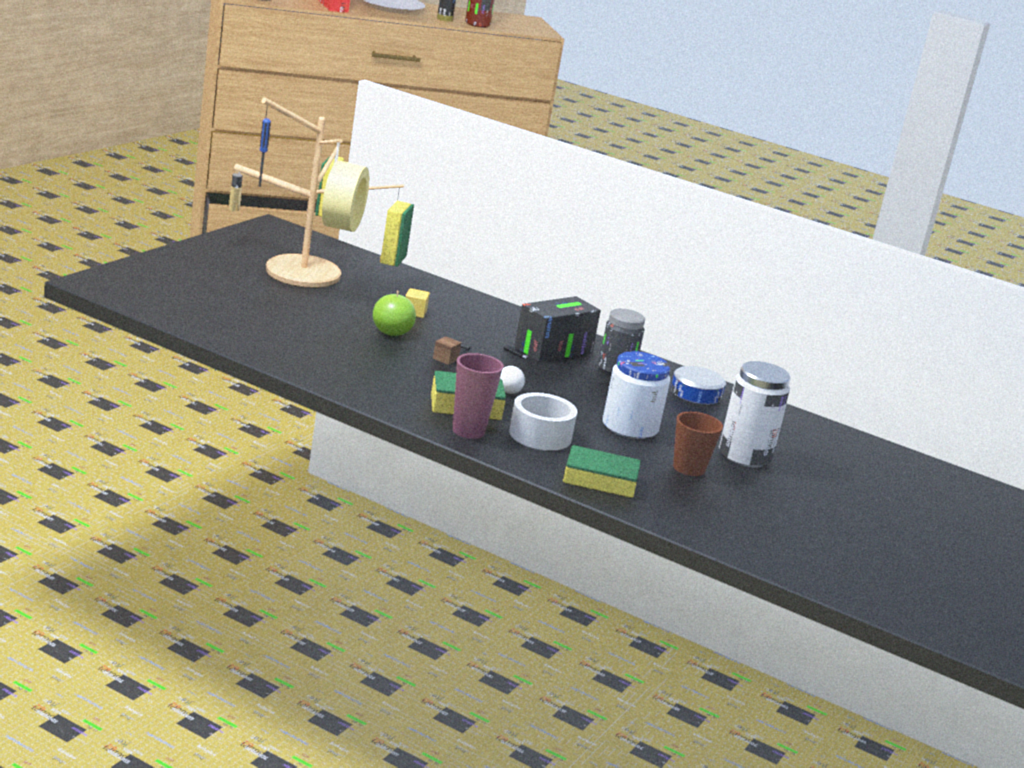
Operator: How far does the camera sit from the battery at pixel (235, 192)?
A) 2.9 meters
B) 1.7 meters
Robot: A
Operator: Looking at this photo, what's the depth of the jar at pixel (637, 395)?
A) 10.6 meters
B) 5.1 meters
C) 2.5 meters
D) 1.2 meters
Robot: C
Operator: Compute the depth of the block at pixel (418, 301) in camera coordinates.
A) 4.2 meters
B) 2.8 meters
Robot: B
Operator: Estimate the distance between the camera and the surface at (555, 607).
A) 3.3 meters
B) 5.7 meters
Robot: A
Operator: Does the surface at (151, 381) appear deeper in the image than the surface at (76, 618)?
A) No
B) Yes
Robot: B
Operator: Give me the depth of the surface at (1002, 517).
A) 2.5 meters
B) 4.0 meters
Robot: A
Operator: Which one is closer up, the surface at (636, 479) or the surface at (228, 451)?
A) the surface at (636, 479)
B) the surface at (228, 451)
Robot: A
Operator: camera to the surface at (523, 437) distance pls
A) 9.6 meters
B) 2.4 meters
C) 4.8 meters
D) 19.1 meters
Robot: B
